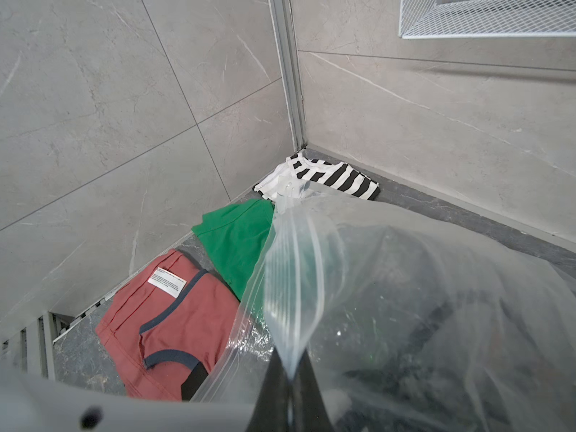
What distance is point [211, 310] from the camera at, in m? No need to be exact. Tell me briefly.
In camera coordinates, point [211, 310] has a depth of 0.42 m.
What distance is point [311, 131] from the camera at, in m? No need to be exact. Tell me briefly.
In camera coordinates, point [311, 131] has a depth of 0.72 m.
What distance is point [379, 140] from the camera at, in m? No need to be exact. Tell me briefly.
In camera coordinates, point [379, 140] has a depth of 0.56 m.
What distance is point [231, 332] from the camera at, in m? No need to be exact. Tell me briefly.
In camera coordinates, point [231, 332] has a depth of 0.37 m.
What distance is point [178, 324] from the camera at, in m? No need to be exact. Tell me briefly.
In camera coordinates, point [178, 324] has a depth of 0.41 m.
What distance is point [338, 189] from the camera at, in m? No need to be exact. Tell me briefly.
In camera coordinates, point [338, 189] has a depth of 0.55 m.
